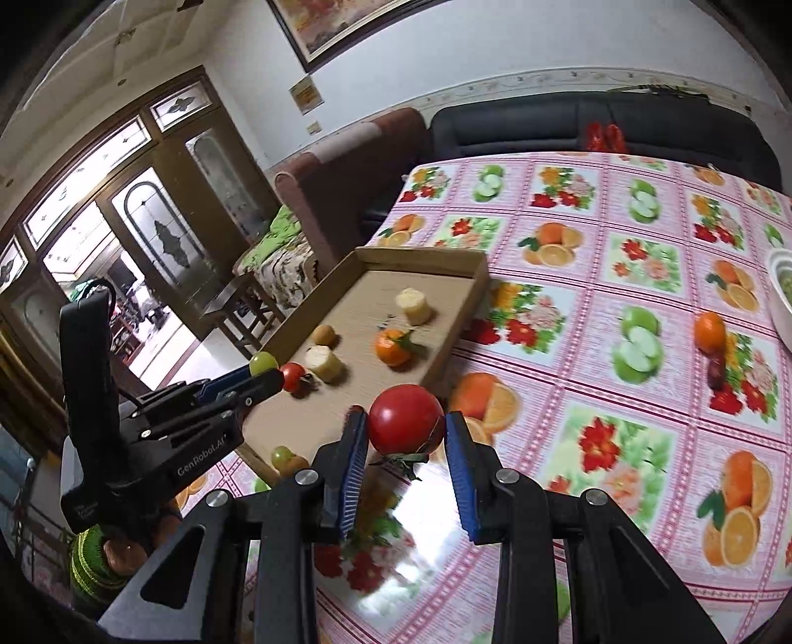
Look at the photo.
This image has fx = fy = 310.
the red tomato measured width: 3 cm
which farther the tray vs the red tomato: the tray
